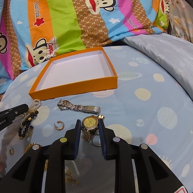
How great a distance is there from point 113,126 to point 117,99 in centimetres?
5.6

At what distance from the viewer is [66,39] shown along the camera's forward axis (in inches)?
15.82

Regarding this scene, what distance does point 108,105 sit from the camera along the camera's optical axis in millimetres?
166

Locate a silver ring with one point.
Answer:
(96, 141)

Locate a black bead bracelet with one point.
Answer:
(28,124)

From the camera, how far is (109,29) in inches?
15.22

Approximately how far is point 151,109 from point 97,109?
3.93 inches

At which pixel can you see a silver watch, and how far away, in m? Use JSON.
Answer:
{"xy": [78, 107], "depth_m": 0.164}

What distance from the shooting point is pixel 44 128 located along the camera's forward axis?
0.15m

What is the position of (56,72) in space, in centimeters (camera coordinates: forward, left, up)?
(28.3, 13.5, 8.4)

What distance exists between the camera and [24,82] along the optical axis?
0.29m

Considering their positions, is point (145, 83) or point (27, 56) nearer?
point (145, 83)

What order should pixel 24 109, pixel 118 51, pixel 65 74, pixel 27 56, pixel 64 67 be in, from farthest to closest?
pixel 27 56 > pixel 118 51 > pixel 64 67 > pixel 65 74 > pixel 24 109

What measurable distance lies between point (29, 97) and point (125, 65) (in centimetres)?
29.8

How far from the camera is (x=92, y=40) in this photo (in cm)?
41.5

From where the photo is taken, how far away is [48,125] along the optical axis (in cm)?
15.2

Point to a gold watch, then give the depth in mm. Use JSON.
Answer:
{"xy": [90, 122], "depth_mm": 116}

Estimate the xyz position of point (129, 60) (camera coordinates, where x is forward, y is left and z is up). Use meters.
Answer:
(0.272, -0.108, 0.117)

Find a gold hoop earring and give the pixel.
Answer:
(60,125)

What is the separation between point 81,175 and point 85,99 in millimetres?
139

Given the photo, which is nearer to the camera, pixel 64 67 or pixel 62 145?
pixel 62 145

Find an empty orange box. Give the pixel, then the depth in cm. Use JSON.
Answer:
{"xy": [74, 89], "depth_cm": 18.6}

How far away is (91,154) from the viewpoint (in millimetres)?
111
